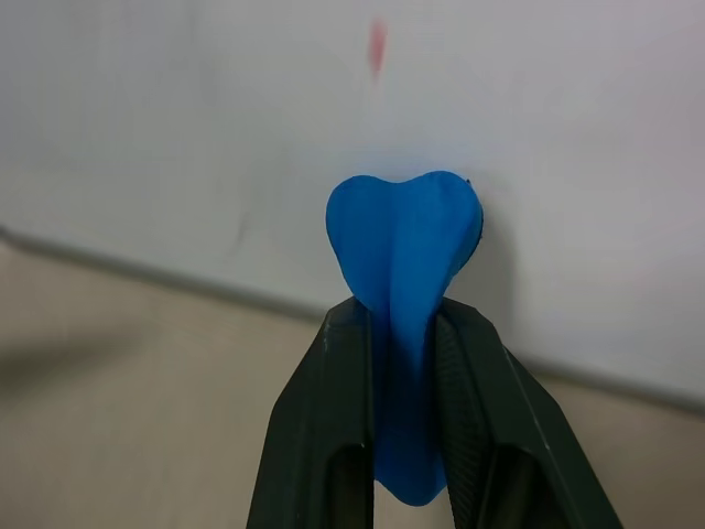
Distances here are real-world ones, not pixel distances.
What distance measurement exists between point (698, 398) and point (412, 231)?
0.095 metres

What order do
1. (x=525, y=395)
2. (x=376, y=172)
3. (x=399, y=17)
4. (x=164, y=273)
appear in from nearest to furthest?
(x=525, y=395) → (x=399, y=17) → (x=376, y=172) → (x=164, y=273)

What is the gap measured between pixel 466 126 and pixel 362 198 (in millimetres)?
28

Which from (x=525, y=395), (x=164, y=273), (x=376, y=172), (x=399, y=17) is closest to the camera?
(x=525, y=395)

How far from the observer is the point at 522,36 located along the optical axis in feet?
0.269

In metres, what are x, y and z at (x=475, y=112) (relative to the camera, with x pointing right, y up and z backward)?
(0.028, 0.032, -0.093)

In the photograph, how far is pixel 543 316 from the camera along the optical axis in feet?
0.380

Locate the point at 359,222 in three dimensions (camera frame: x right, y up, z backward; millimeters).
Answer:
(3, 9, -93)

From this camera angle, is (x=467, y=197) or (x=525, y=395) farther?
(x=467, y=197)

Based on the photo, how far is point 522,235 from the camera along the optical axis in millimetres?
105

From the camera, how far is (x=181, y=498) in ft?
0.409

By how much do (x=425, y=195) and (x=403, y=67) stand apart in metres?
0.027

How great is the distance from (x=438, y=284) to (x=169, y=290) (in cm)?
10.5

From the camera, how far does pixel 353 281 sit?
0.089 meters

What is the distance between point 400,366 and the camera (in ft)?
0.280

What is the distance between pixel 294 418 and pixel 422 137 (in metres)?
0.067

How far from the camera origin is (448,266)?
0.292 ft

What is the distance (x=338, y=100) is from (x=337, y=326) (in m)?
0.053

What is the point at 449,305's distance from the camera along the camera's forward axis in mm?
87

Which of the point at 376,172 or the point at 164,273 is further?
the point at 164,273

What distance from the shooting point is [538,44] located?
0.082 meters

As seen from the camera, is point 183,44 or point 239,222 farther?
point 239,222

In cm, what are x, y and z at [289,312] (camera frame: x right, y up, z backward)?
(-1.9, -1.6, -14.3)
